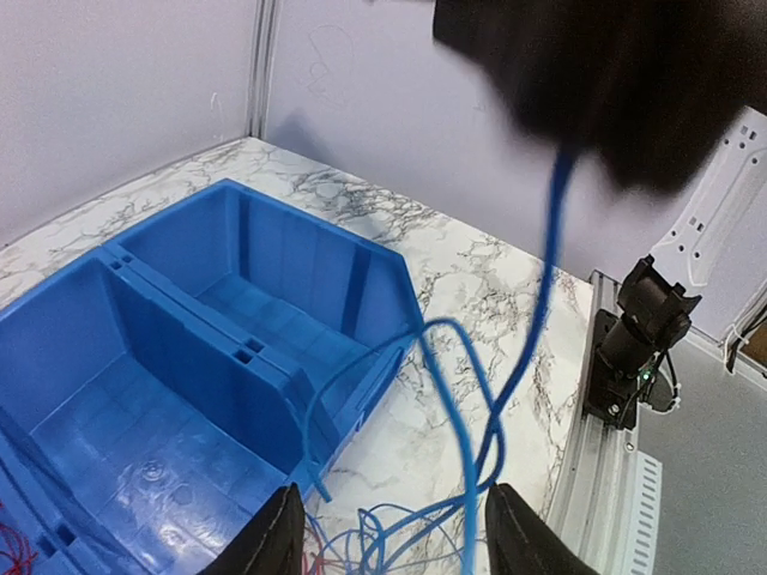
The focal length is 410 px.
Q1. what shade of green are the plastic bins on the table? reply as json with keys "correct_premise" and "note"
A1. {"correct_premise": false, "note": "the bins are blue, not green"}

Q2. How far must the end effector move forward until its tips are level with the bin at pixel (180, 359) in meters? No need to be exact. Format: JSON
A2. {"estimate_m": 0.16}

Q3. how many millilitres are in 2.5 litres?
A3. there are 2500 millilitres in 2.5 litres.

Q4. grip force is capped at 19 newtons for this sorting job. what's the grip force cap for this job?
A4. the grip force is capped at 19 newtons.

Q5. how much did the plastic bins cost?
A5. i can't tell what the bins cost from a photo.

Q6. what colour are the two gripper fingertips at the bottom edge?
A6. black

